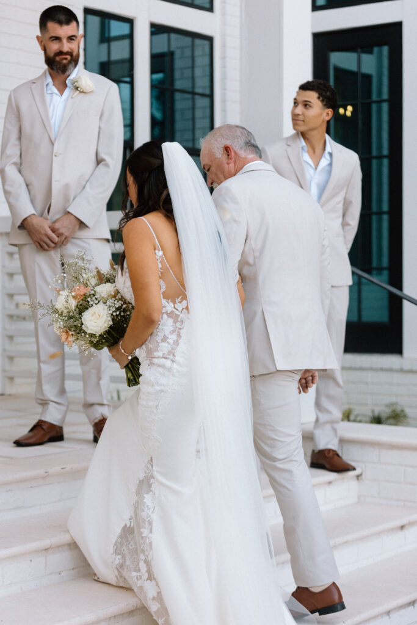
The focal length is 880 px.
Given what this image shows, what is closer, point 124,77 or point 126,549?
point 126,549

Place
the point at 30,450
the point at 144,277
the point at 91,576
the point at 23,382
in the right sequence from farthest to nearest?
the point at 23,382 > the point at 30,450 > the point at 91,576 > the point at 144,277

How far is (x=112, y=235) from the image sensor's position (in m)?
6.11

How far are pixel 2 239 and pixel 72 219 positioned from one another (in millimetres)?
2204

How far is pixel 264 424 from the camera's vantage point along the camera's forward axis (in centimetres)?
292

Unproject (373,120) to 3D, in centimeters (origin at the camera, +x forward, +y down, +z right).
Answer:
(725, -158, 137)

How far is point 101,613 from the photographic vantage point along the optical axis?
2730mm

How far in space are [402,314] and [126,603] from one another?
474cm

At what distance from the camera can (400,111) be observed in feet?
23.2

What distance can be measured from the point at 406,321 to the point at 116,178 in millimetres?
3557

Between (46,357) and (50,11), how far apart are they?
1.56m

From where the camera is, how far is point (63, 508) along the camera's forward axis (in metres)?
3.51

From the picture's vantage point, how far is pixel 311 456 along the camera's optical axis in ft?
14.5

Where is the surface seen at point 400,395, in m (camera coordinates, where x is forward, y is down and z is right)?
(7.00, 0.66, 1.53)

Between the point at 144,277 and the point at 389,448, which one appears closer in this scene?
the point at 144,277

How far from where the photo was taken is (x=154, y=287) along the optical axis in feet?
8.68

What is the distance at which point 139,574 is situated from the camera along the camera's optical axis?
9.05ft

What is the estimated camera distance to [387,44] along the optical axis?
7.10 meters

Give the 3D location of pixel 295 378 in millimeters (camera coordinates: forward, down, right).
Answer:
(3010, 225, 299)

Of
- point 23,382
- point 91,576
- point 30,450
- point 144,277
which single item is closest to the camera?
point 144,277

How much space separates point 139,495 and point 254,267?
2.77 ft

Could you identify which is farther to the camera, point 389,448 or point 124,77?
point 124,77

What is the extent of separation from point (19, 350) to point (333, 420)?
8.78 feet
